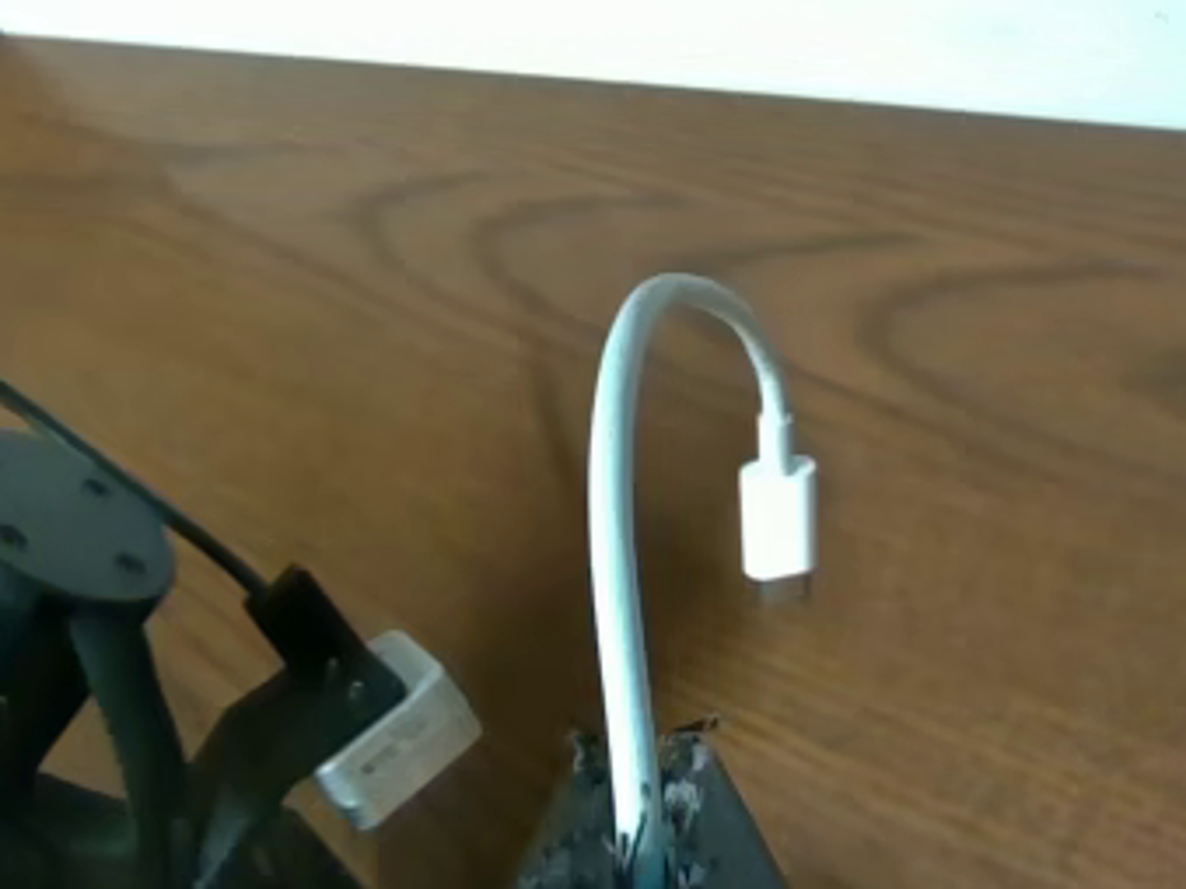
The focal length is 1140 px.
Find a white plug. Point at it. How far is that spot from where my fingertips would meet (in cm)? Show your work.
Where the fingertips would meet: pixel (617, 853), depth ≈ 9.5 cm
White plug: pixel (425, 736), depth ≈ 29.1 cm
Forward = object depth - fingertip depth = 29.1 - 9.5 = 19.6 cm
Right of the fingertips ≈ -5.0 cm
Down from the fingertips ≈ 4.2 cm
Straight-line distance = sqrt(forward^2 + right^2 + down^2) = sqrt(19.6^2 + (-5.0)^2 + 4.2^2) = 20.7 cm
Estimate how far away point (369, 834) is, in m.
0.409
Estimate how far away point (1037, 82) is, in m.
0.439
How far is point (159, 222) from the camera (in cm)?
67.4
